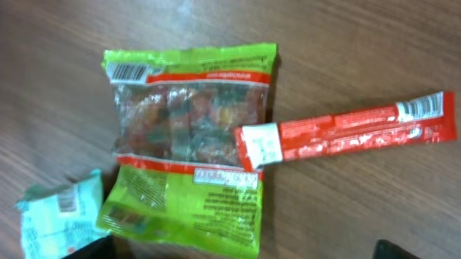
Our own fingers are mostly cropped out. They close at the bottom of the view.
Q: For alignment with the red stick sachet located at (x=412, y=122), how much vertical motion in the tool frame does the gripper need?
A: 11 mm up
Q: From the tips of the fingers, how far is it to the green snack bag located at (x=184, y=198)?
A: 128 mm
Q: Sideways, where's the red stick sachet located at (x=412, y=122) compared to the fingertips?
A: 117 mm right
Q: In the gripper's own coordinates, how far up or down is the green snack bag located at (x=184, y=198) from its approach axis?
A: 51 mm down
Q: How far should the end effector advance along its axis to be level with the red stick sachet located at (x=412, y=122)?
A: 111 mm
